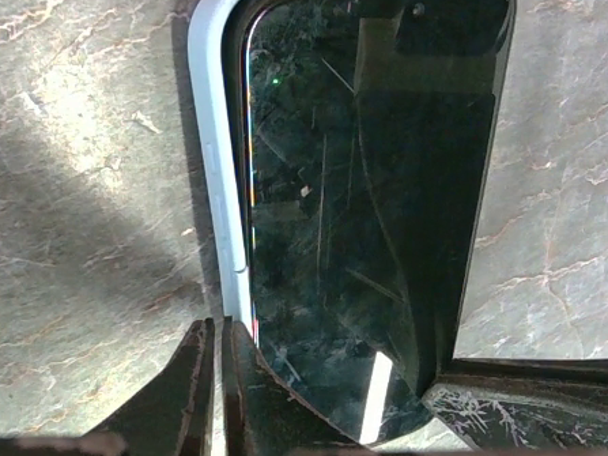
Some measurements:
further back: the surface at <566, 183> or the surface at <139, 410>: the surface at <566, 183>
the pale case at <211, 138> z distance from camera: 129 mm
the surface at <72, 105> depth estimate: 116 mm
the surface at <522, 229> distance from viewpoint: 230 mm
